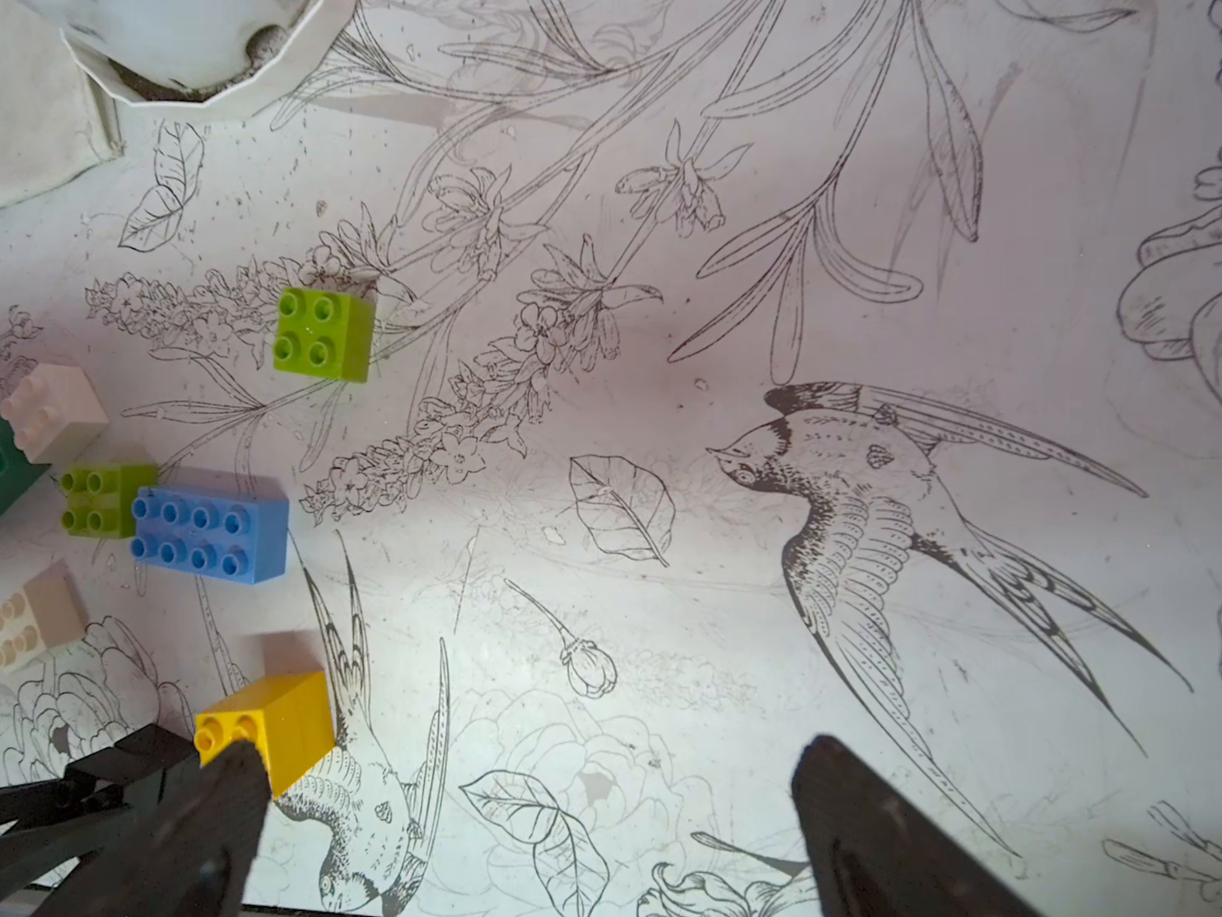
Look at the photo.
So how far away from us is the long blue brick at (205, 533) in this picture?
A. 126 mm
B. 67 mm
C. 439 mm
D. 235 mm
D. 235 mm
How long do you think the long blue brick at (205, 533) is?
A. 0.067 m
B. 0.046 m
A. 0.067 m
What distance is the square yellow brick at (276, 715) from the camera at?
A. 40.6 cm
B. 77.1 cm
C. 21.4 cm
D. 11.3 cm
C. 21.4 cm
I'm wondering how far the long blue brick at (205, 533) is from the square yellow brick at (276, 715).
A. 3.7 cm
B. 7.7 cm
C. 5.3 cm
B. 7.7 cm
